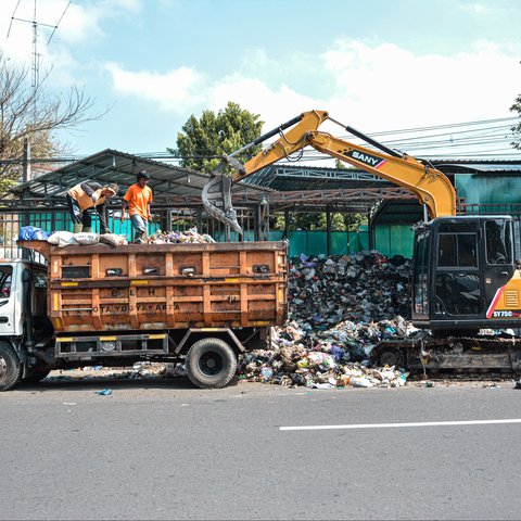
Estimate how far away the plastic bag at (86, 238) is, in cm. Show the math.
Edges: (73, 238), (99, 238)
Actual size: about 38.5 cm
Apparent size = 99 - 73 = 26 px
Focal length: about 590 px
Depth = focal length * actual size / apparent size = 590 * 38.5 / 26 = 873.7 cm
